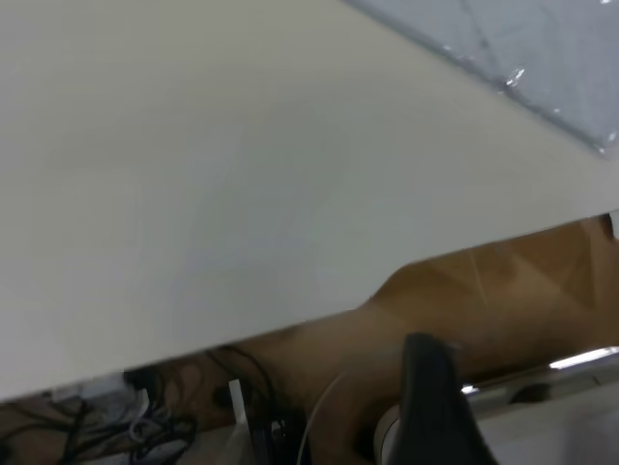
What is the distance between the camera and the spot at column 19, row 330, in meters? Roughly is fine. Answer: 0.45 meters from the camera.
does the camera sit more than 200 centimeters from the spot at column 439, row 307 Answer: No.
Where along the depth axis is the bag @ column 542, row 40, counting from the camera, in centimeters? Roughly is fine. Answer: Its depth is about 50 centimeters.
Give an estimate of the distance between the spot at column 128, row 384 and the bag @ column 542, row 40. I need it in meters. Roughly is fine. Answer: The distance is about 1.04 meters.
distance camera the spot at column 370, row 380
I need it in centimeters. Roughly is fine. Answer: About 127 centimeters from the camera.
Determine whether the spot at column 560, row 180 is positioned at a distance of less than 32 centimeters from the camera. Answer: No.
